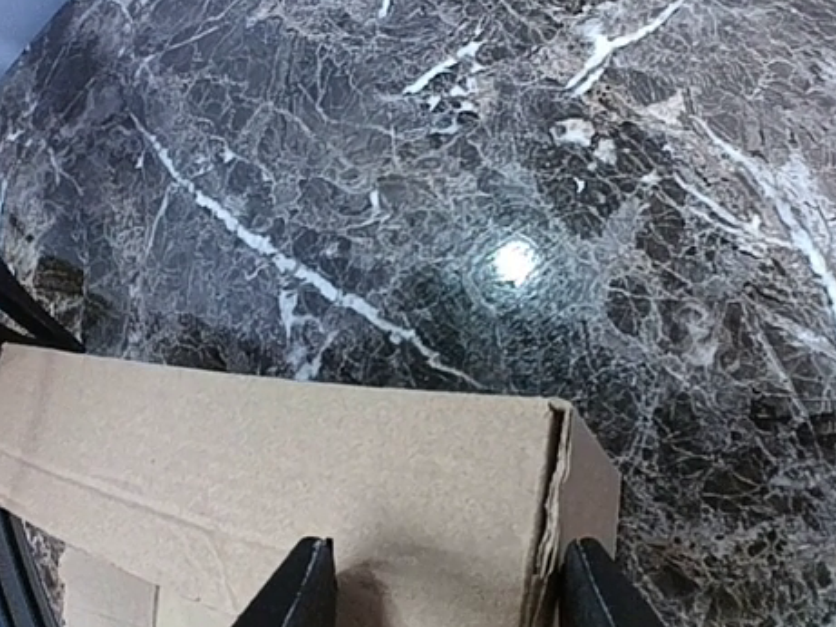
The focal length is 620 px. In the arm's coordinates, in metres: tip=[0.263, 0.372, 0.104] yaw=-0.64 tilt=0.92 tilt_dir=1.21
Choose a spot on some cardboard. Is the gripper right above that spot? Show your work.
Cardboard: at (180, 479)
Spot straight below the gripper: (449, 568)
Gap right in the picture ≈ -0.059 m
Gap up in the picture ≈ 0.014 m
Picture right, in the arm's axes = (cos(yaw), sin(yaw)) = (cos(-0.64), sin(-0.64)) = (0.802, -0.597)
Picture up, in the arm's axes = (-sin(yaw), cos(yaw)) = (0.597, 0.802)
Move = gap right × picture right + gap up × picture up = -0.059 × (0.802, -0.597) + 0.014 × (0.597, 0.802) = (-0.039, 0.046) m
Target = tip + move = (0.263, 0.372) + (-0.039, 0.046) = (0.224, 0.418) m
Length of the move = √((-0.039)² + 0.046²) = 0.060 m
Lined up (within 0.02 m)? 0.060 ≥ 0.02, so no
